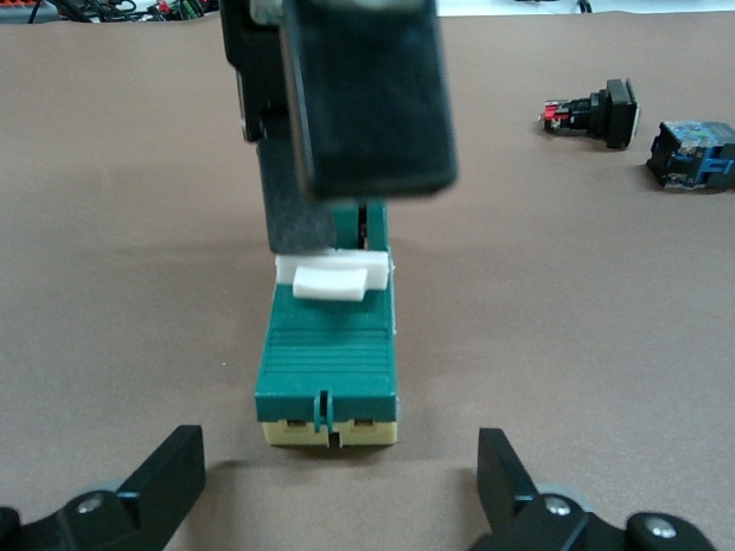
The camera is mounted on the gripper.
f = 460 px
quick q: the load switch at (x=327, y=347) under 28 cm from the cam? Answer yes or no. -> yes
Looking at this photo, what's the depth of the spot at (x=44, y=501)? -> 14.0 cm
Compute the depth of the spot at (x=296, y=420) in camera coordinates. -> 14.2 cm
